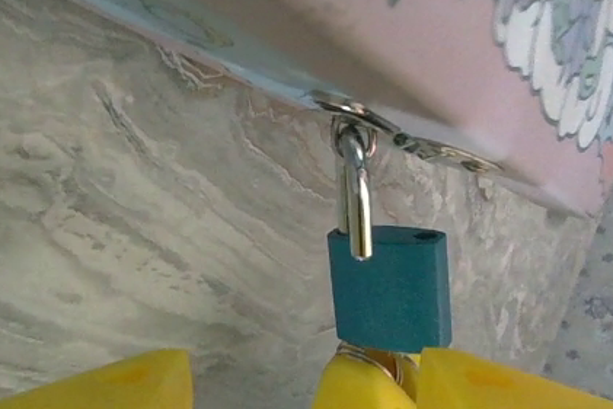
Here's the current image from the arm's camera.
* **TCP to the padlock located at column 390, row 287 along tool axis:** 1.9 centimetres.
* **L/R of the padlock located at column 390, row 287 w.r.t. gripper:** Right.
